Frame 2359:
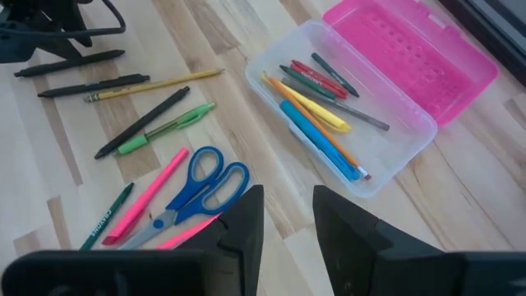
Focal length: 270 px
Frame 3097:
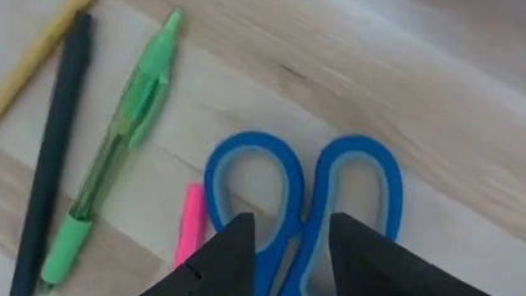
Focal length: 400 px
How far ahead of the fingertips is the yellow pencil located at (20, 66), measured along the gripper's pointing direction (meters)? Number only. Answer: 0.088
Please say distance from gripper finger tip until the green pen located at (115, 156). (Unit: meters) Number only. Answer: 0.097
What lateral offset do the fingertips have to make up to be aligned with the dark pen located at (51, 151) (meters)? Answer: 0.101 left
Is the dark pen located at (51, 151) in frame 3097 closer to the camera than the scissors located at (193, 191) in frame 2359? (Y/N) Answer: Y
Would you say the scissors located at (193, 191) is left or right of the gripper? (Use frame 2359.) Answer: left
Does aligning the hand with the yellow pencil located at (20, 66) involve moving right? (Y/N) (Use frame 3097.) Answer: N
